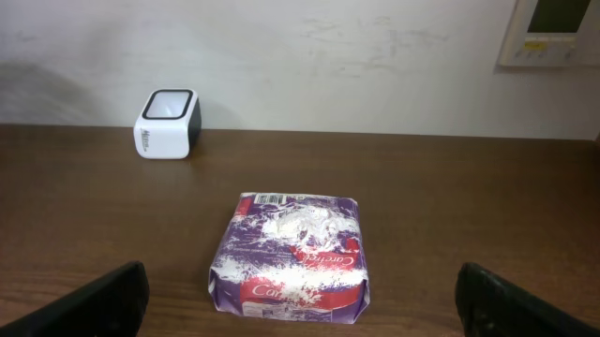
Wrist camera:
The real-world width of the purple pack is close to 12cm.
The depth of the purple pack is 24cm.
